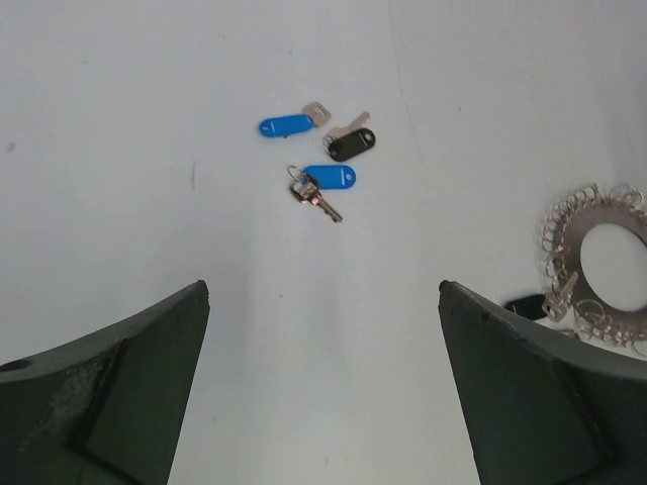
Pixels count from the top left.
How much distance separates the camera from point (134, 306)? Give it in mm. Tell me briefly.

Looks like 284 mm.

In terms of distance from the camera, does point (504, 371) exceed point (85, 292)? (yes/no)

no

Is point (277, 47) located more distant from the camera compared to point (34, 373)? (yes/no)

yes

